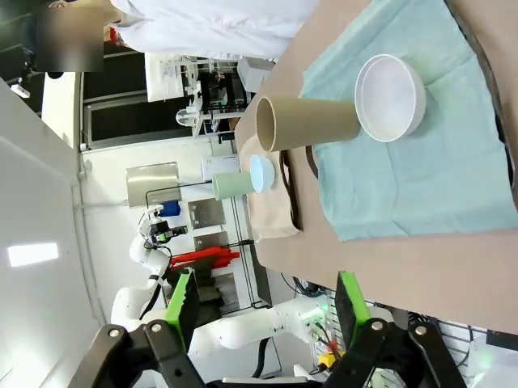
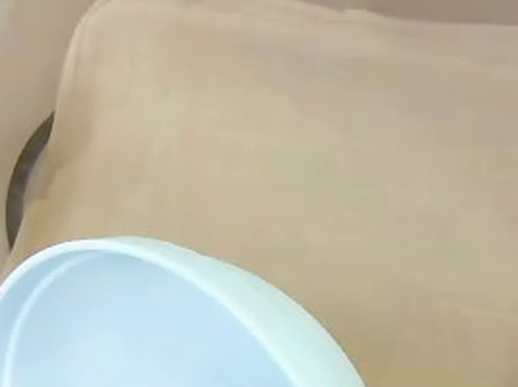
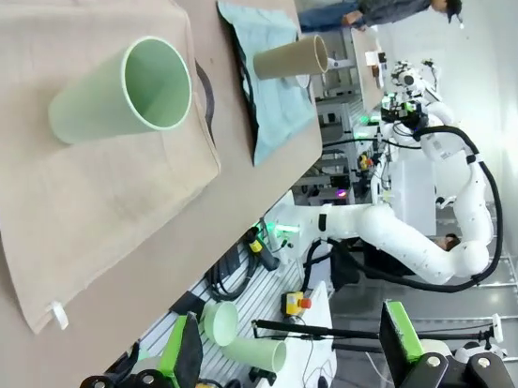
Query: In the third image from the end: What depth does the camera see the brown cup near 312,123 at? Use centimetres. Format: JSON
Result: {"estimate_cm": 42.6}
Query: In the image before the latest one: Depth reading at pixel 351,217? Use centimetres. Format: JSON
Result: {"estimate_cm": 43.8}
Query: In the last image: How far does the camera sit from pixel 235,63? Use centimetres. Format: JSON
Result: {"estimate_cm": 70.4}
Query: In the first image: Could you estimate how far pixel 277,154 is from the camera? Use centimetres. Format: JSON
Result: {"estimate_cm": 81.6}
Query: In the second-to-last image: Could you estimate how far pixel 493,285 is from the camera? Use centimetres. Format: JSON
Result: {"estimate_cm": 39.4}
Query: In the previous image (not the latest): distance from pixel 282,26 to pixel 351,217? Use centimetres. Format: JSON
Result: {"estimate_cm": 14.7}
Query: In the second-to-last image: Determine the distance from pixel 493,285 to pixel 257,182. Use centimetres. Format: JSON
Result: {"estimate_cm": 16.8}
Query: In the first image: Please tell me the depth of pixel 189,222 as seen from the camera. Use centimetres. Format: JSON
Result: {"estimate_cm": 423.1}
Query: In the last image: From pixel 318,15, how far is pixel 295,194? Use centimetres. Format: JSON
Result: {"estimate_cm": 158.1}
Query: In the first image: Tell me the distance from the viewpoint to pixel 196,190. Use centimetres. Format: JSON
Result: {"estimate_cm": 420.8}
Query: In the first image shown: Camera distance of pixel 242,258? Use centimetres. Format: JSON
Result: {"estimate_cm": 451.1}
